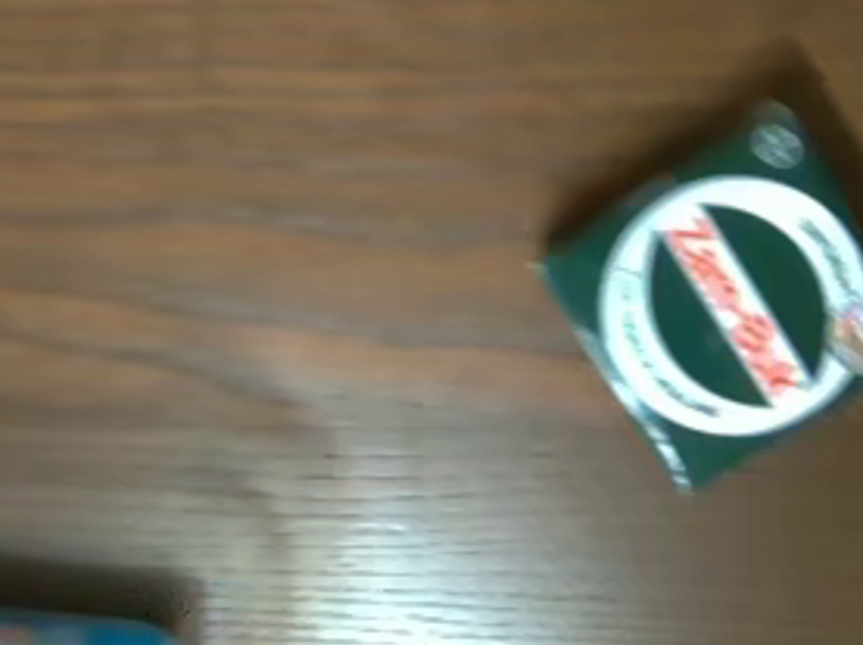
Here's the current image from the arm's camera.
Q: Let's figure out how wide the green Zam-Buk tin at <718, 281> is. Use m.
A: Just about 0.061 m.
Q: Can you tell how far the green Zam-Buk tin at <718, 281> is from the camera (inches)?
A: Around 8.5 in.
